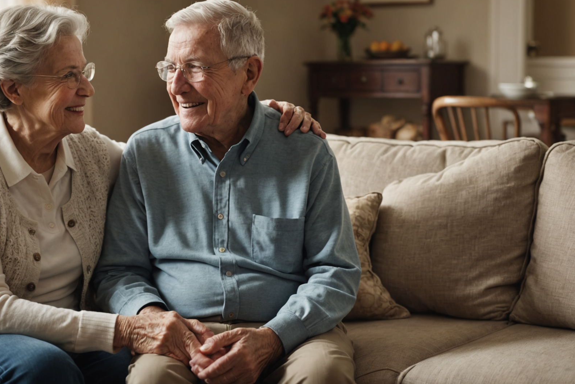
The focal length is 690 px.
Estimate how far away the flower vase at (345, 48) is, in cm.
516.8
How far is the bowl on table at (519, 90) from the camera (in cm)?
432.4
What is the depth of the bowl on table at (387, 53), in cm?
502.0
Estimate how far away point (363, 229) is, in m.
1.923
